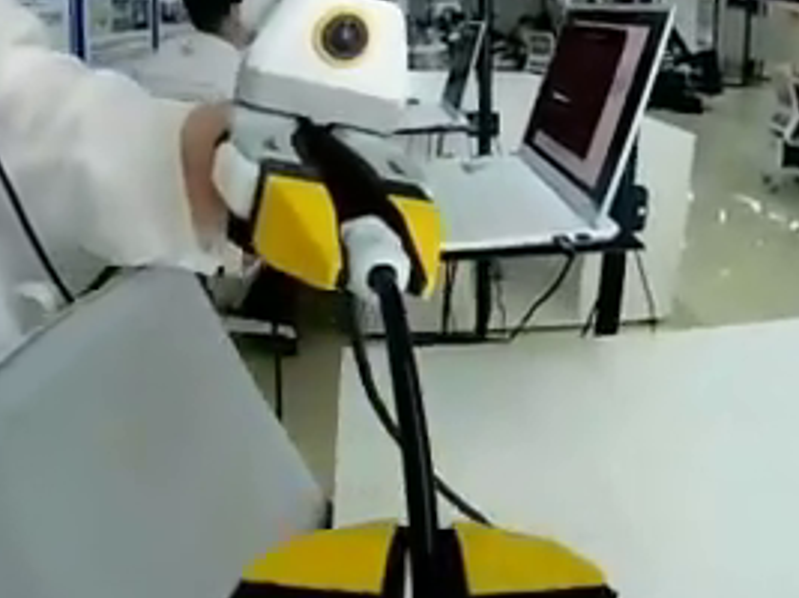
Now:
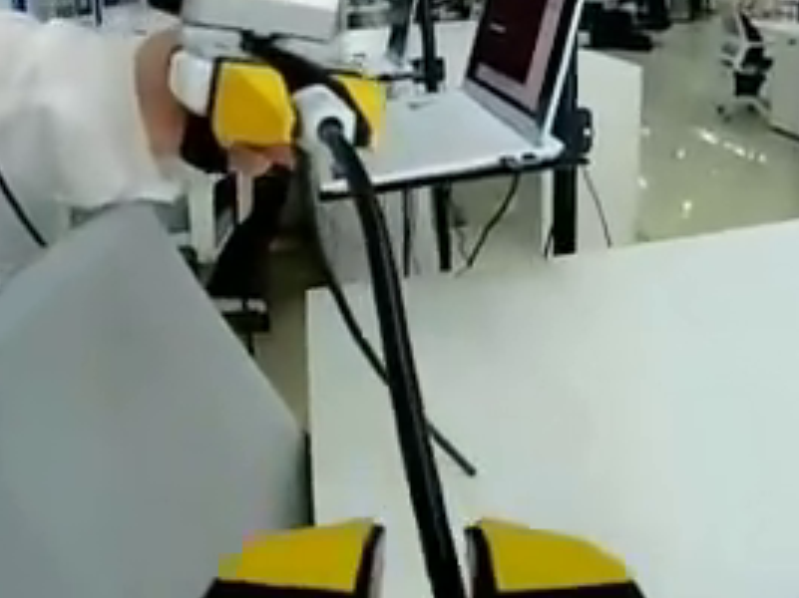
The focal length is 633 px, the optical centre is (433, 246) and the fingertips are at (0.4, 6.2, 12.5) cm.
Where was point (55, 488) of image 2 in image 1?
[69, 554]
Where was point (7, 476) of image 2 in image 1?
[21, 541]
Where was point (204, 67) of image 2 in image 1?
[250, 171]
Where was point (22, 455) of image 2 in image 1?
[37, 520]
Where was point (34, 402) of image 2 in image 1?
[53, 466]
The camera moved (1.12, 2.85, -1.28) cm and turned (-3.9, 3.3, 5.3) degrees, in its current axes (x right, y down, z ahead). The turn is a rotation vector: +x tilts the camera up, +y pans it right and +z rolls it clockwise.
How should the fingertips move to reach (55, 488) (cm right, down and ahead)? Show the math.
Match in image 1: (69, 554)
Lens distortion: too large to triangulate
Depth ≈ 24.7 cm
Right of the camera ≈ -18.1 cm
Down from the camera ≈ 11.6 cm
Offset = (right, down, depth) - fingertips = (-18.1, 11.6, 24.7) - (0.4, 6.2, 12.5) = (-18.5, 5.4, 12.2) cm
If I closed now, would that point be between the fingertips? no
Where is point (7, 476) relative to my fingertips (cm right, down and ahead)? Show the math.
Match in image 1: (21, 541)
Lens distortion: too large to triangulate
Depth ≈ 22.1 cm
Right of the camera ≈ -19.0 cm
Down from the camera ≈ 10.3 cm
Offset = (right, down, depth) - fingertips = (-19.0, 10.3, 22.1) - (0.4, 6.2, 12.5) = (-19.4, 4.1, 9.6) cm
If I closed now, would that point be between the fingertips? no
